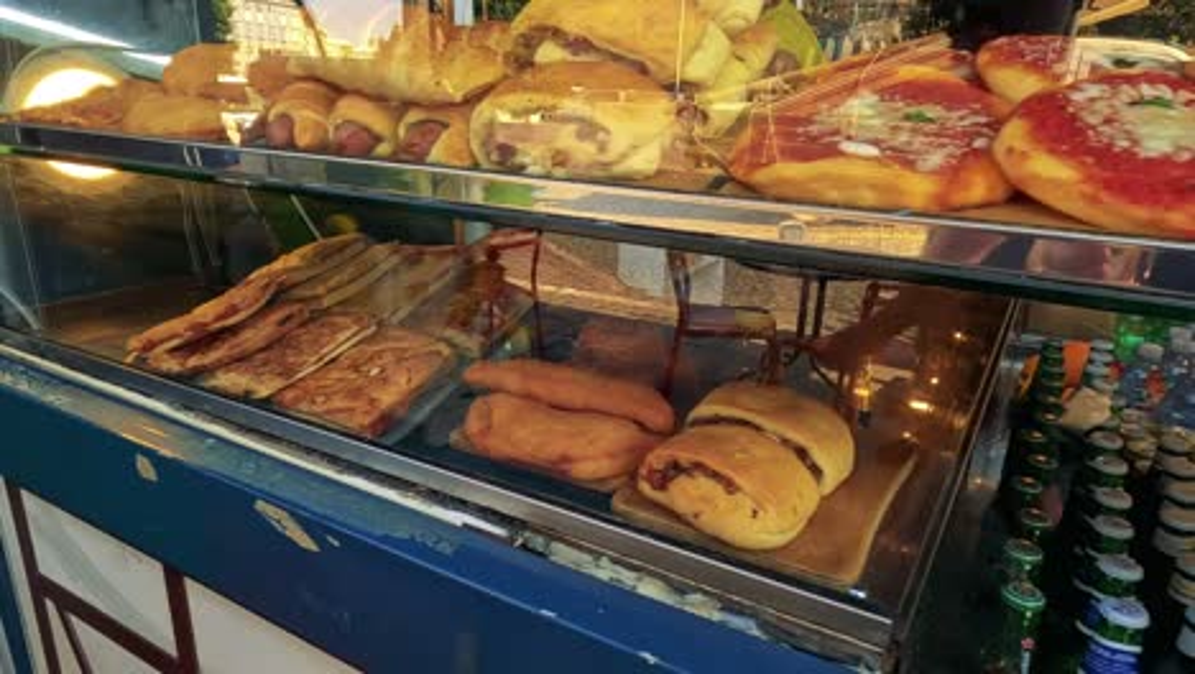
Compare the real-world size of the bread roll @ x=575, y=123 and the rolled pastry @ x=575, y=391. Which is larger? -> the rolled pastry
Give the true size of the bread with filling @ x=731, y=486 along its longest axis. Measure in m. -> 0.13 meters
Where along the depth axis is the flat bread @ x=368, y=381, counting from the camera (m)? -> 0.98 meters
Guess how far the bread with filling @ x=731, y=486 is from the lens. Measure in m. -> 0.72 meters
